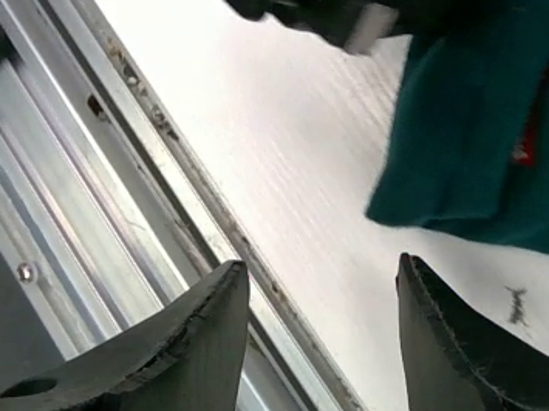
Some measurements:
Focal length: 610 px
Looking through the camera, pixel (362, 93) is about 206 millimeters away.
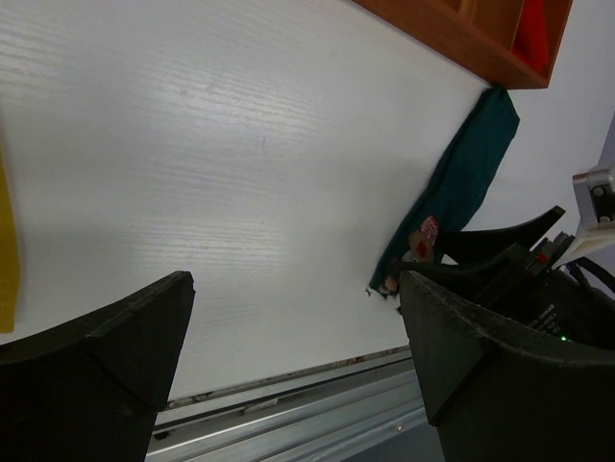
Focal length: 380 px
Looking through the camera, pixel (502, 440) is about 75 millimeters away.
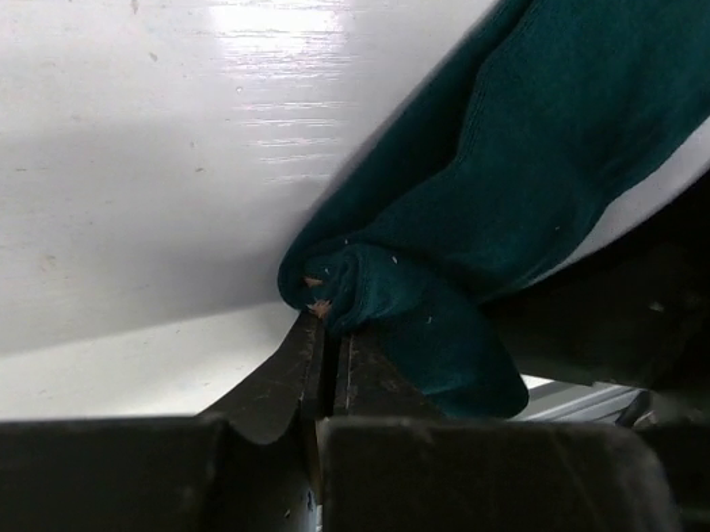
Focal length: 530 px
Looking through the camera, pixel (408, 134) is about 127 millimeters away.
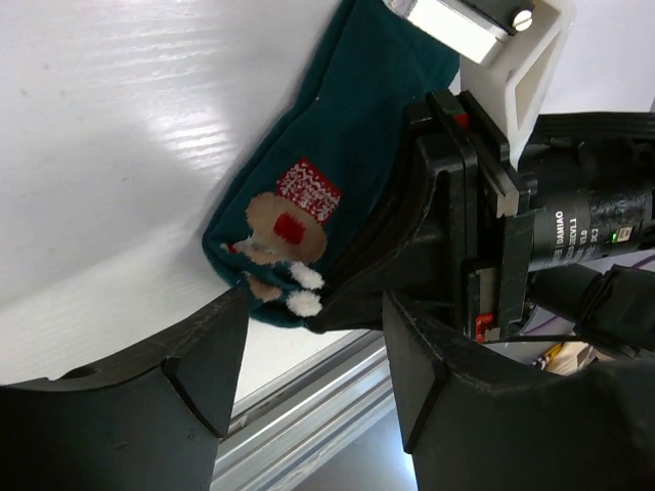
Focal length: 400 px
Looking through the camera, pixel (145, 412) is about 67 millimeters away.
